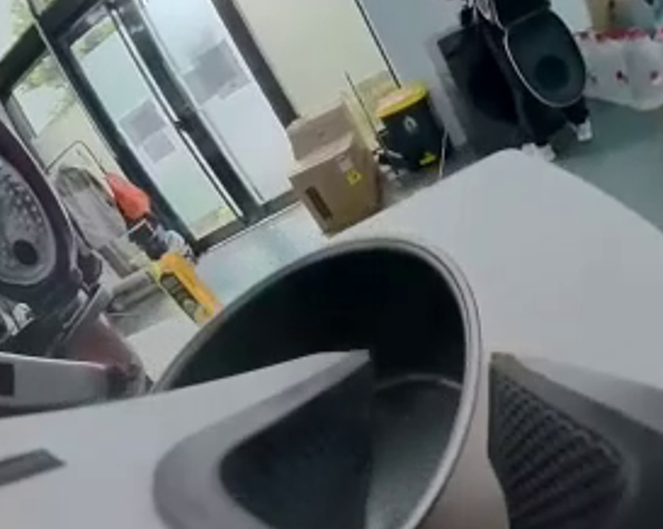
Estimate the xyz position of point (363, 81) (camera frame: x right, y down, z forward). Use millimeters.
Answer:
(210, -1488, 2759)

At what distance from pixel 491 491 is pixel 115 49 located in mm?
3811

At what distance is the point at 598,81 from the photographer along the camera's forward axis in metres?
1.802

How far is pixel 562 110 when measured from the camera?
160.0 cm

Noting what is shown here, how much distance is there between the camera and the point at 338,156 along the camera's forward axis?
226.5 centimetres

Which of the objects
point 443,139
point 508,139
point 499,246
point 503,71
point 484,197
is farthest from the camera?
point 443,139

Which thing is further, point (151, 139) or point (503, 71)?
point (151, 139)

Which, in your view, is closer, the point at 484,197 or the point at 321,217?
the point at 484,197

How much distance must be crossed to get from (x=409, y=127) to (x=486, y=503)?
8.019 feet

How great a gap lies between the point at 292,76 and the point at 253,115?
1.580ft

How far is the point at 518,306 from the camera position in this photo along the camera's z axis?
0.316 metres

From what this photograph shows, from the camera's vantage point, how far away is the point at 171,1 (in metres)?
2.536

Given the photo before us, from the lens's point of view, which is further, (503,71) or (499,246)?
(503,71)

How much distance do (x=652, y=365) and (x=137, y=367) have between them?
59.1cm

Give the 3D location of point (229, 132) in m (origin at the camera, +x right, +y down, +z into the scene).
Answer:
(-0.928, -1.115, 3.122)

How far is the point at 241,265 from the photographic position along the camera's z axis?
10.100ft

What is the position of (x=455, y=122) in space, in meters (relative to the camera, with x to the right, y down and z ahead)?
(0.883, -1.030, 2.425)

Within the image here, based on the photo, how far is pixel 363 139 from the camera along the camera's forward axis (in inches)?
109.69

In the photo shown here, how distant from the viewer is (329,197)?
243.5cm

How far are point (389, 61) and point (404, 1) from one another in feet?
1.544

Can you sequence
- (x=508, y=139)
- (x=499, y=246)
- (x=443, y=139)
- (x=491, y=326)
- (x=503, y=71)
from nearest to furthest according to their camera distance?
(x=491, y=326)
(x=499, y=246)
(x=503, y=71)
(x=508, y=139)
(x=443, y=139)

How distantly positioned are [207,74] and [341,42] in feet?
3.820

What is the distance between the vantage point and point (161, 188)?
11.372ft
